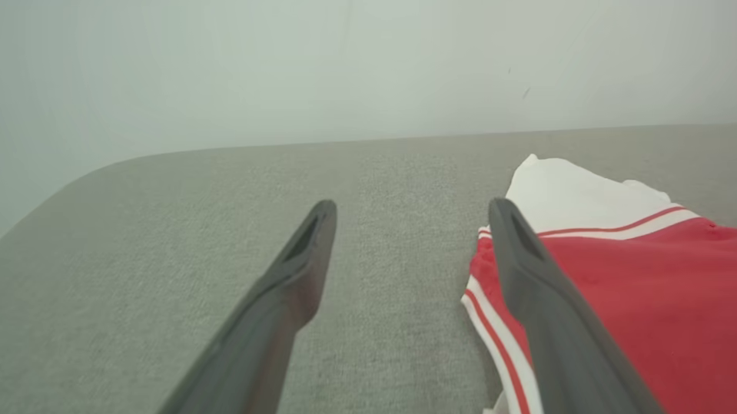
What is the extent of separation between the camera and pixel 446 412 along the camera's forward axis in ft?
0.57

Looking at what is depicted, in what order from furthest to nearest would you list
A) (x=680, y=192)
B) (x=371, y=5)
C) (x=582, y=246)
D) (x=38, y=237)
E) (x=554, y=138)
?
(x=371, y=5) > (x=554, y=138) > (x=38, y=237) > (x=680, y=192) > (x=582, y=246)

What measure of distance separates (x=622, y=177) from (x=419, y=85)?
0.33 metres

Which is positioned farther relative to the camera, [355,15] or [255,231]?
[355,15]

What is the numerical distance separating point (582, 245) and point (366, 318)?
13.5 cm

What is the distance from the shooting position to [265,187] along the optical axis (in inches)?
13.95

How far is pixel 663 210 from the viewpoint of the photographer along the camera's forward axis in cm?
24.0

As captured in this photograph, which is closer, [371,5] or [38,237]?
[38,237]

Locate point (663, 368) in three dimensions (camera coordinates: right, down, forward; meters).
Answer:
(0.123, 0.068, 0.142)

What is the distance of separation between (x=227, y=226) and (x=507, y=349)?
0.23m

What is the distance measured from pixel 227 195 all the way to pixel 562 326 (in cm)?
32.4

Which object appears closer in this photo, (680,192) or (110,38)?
(680,192)

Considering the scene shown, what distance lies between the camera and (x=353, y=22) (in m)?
0.52

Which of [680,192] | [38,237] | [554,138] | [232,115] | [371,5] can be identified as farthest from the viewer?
[232,115]

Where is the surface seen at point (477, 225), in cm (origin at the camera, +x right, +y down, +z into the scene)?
(8.2, 1.4, 27.4)

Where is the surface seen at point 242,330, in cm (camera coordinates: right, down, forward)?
(-2.3, 2.3, 7.1)

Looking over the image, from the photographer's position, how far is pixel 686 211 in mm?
234

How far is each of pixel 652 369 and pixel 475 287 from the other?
0.09 meters

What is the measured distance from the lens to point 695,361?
14.1 cm

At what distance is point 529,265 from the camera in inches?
3.17

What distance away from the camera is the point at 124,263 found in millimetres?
284

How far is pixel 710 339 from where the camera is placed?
14.5cm

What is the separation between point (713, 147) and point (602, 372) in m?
0.47
